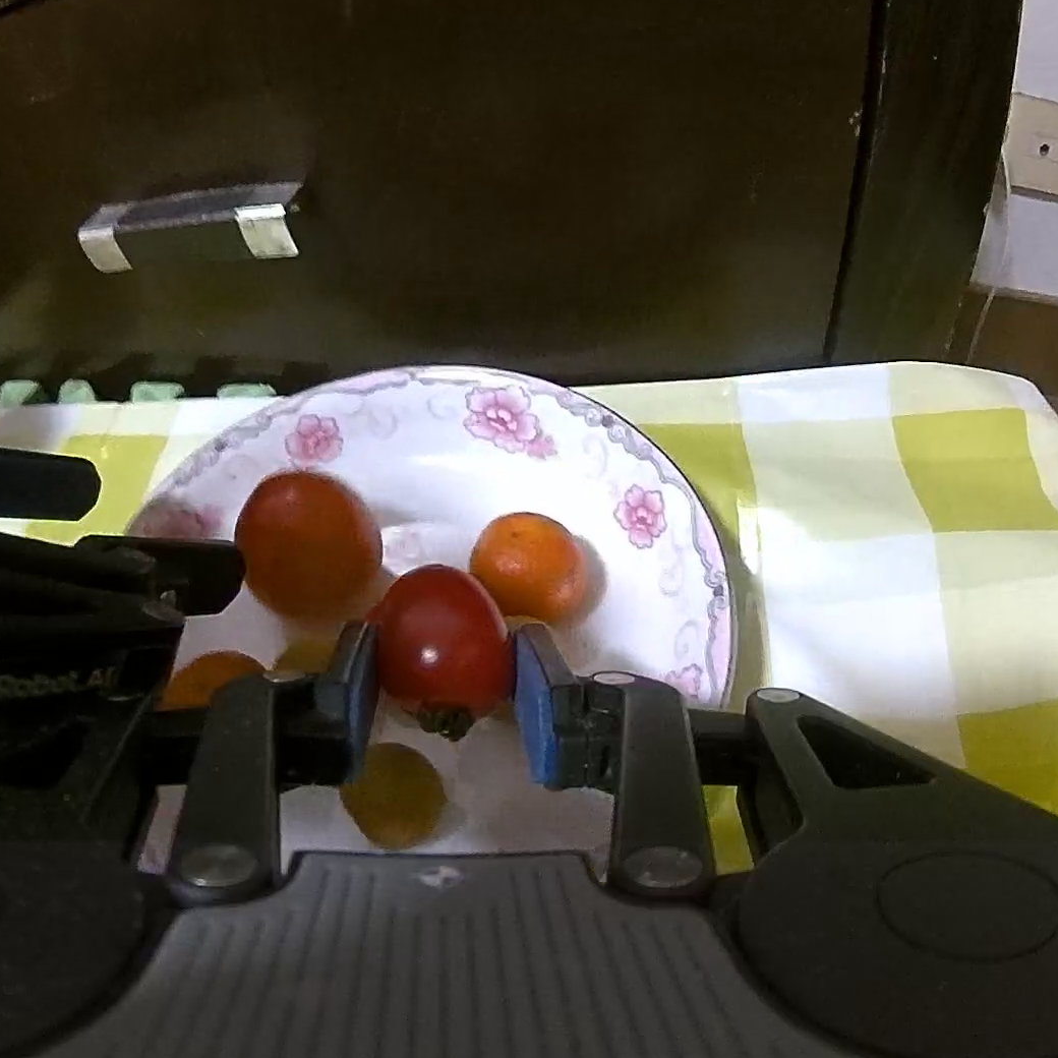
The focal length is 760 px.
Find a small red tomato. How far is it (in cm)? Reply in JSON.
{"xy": [446, 665], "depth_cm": 13.2}
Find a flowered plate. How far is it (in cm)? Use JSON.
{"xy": [446, 450], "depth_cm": 25.2}
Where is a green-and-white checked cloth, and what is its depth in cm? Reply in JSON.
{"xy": [932, 550], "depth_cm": 19.8}
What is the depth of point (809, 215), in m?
0.210
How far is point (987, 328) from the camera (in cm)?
59.3
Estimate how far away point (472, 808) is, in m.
0.174
